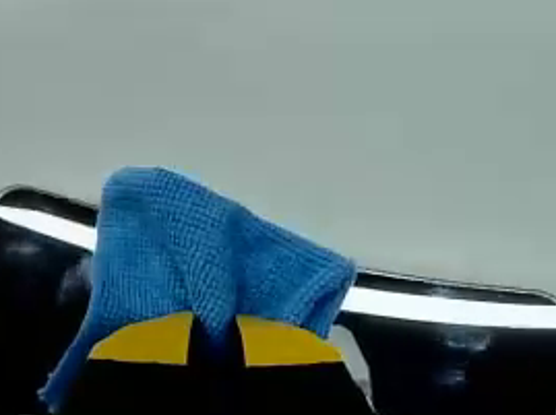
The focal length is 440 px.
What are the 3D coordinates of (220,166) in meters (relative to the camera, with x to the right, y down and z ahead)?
(-0.022, -0.016, 0.163)

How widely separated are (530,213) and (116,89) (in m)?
0.182

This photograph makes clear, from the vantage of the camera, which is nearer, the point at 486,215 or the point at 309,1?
the point at 486,215

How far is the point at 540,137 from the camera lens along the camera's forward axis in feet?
0.520

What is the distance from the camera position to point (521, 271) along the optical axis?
14.2 cm

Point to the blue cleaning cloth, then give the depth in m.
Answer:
(199,257), 0.118 m

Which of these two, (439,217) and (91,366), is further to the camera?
(439,217)

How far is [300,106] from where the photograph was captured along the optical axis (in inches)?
6.69

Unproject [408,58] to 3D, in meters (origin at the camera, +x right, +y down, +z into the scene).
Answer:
(0.058, -0.061, 0.175)

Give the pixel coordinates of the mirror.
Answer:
(447, 364)

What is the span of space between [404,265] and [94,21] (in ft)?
0.612

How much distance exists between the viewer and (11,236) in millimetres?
152

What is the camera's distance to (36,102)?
18.0cm

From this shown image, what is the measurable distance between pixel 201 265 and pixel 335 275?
0.125 ft

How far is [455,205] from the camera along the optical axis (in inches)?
6.00

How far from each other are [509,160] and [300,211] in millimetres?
87

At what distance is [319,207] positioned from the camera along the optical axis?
0.156 meters

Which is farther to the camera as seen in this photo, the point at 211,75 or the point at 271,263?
the point at 211,75

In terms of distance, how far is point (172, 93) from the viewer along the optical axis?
0.176m
